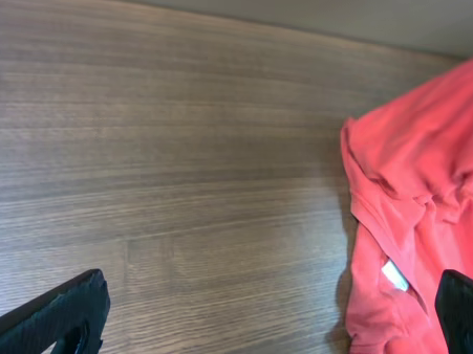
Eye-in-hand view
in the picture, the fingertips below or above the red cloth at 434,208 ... below
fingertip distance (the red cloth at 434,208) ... 38.3 cm
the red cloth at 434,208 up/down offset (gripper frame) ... down by 16.1 cm
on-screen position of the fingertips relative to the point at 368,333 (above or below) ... above
